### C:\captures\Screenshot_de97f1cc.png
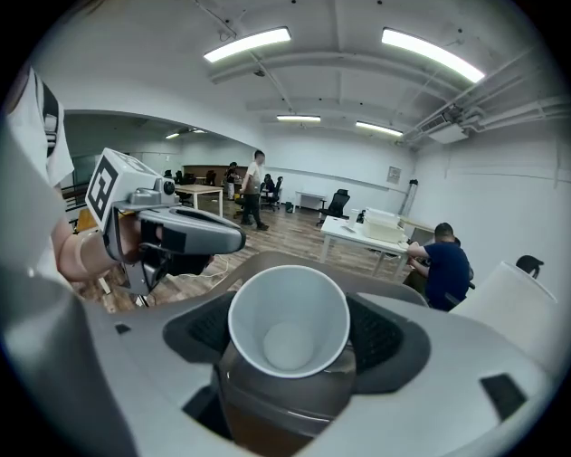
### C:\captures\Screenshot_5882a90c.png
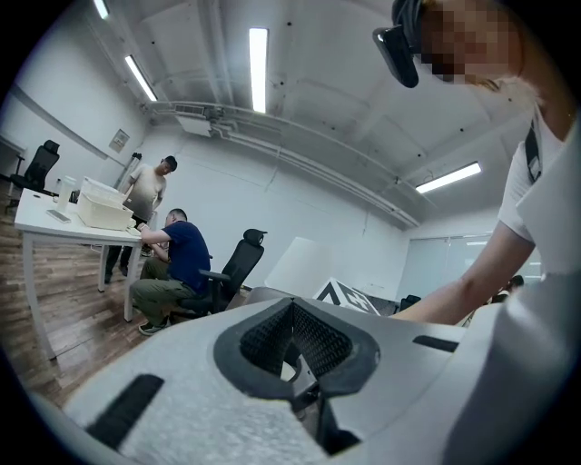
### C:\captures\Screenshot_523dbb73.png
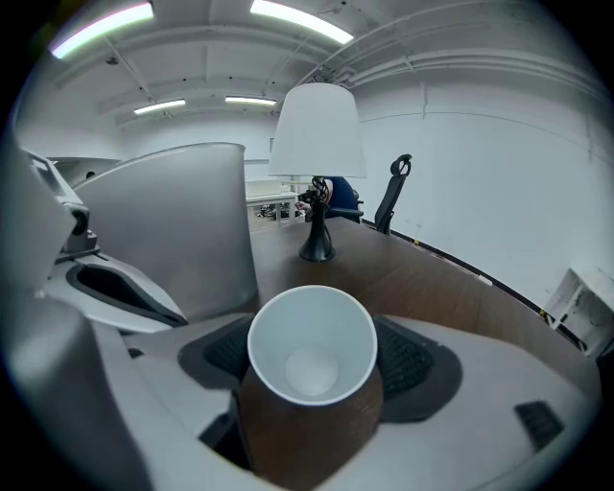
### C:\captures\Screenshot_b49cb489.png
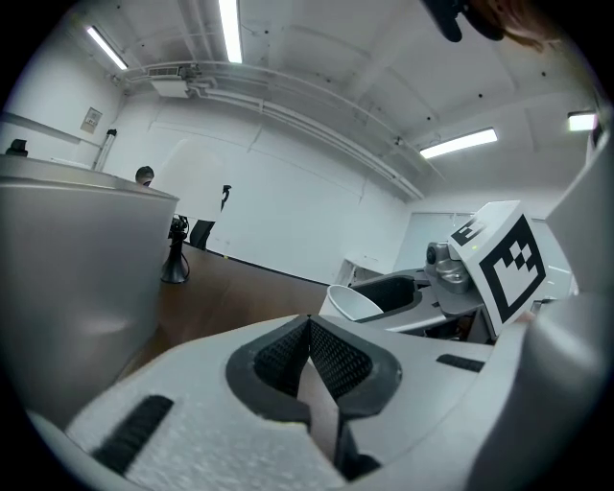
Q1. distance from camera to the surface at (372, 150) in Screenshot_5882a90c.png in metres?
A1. 2.63

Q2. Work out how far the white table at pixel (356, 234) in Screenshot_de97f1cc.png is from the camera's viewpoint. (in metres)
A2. 1.15

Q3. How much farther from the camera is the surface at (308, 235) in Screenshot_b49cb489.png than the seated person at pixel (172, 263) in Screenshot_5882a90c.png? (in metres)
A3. 1.99

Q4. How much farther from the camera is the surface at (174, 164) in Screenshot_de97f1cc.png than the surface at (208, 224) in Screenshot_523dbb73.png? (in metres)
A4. 4.94

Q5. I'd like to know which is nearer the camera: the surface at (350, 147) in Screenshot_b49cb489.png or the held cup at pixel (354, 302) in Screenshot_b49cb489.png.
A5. held cup at pixel (354, 302) in Screenshot_b49cb489.png

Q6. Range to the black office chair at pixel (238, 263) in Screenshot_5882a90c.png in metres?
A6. 1.26

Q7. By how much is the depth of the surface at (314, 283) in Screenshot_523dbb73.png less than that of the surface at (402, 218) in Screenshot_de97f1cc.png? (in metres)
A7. 2.41

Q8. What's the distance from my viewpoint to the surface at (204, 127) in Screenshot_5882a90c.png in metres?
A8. 2.27

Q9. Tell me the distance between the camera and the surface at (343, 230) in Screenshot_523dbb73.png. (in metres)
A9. 0.53

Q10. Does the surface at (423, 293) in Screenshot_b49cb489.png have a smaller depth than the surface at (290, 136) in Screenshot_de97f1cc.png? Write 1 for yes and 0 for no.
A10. 1

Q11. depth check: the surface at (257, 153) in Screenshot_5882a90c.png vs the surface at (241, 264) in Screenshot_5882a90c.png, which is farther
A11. surface at (257, 153) in Screenshot_5882a90c.png

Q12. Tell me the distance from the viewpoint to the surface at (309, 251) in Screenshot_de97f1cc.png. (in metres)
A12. 2.35

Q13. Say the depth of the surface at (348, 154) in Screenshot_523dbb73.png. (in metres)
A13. 0.22

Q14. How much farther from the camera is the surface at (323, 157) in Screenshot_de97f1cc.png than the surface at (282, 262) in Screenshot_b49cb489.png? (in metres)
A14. 1.54

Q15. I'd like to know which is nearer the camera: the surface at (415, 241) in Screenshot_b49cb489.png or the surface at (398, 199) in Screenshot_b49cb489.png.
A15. surface at (415, 241) in Screenshot_b49cb489.png

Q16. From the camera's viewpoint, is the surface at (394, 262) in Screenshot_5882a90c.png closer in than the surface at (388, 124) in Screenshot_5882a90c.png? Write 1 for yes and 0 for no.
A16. 0

